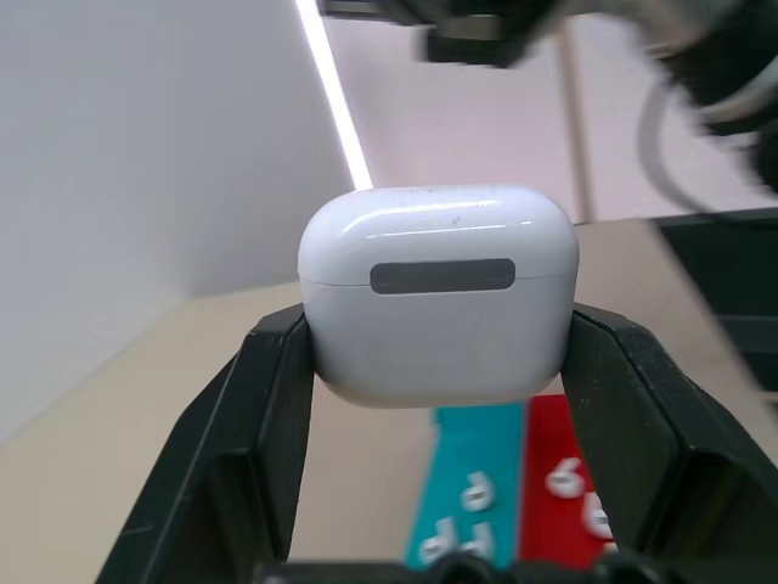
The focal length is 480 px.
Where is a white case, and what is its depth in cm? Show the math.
Position in the image: (439, 288)
Opposite edges: (304, 301), (572, 291)
Size in pixels = √((572 - 304)² + (301 - 291)²) = 268 px
Physical size ≈ 4.9 cm
Distance = focal length · physical size / size in pixels = 480 · 4.9 / 268 = 8.8 cm
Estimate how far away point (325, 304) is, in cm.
8.6
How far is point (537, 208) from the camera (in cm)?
8.3
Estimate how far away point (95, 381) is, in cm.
68.5
